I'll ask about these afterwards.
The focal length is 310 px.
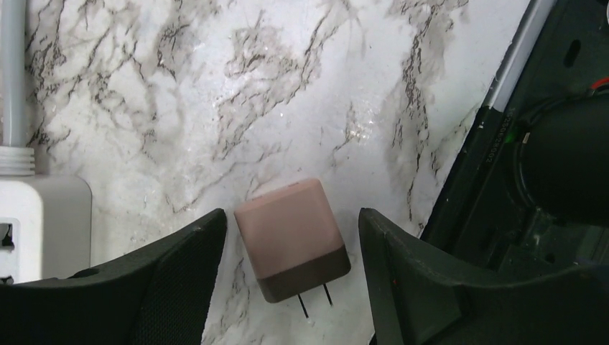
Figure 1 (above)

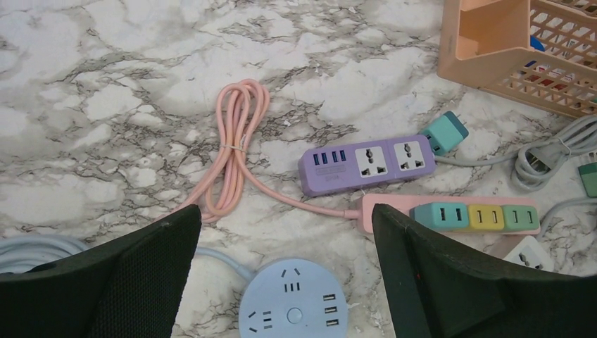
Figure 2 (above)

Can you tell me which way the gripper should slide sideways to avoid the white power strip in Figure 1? right
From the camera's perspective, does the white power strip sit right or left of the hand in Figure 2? right
